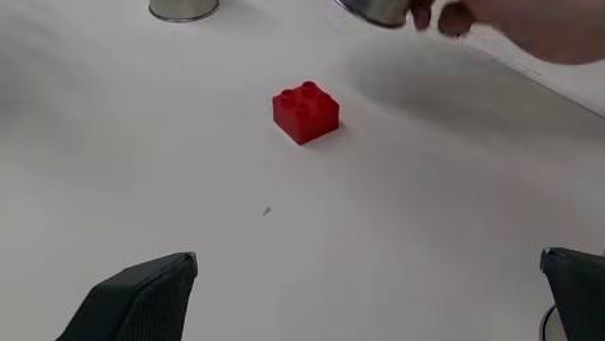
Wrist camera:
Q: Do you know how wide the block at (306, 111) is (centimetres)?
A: 3.6 centimetres
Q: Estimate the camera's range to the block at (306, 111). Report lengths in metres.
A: 0.305 metres
